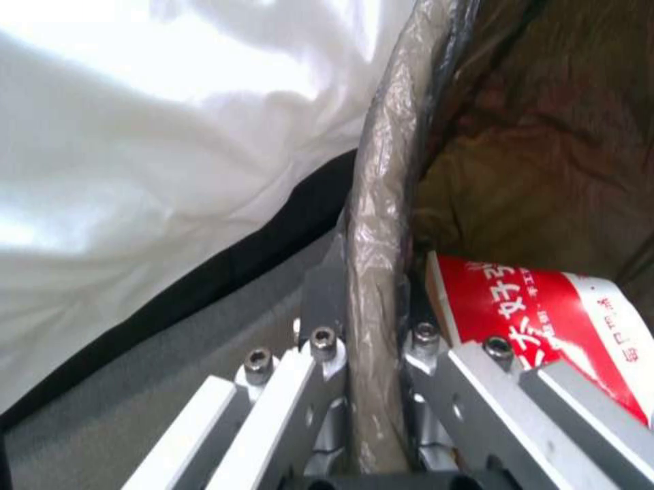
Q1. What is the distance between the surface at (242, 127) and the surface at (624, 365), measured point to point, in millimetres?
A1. 243 millimetres

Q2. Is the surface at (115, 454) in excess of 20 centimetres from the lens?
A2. Yep

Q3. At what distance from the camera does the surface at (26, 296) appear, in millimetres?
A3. 201 millimetres

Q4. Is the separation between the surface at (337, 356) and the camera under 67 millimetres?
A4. Nope

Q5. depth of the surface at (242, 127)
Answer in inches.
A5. 9.5 inches

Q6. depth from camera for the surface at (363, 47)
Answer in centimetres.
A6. 29.0 centimetres

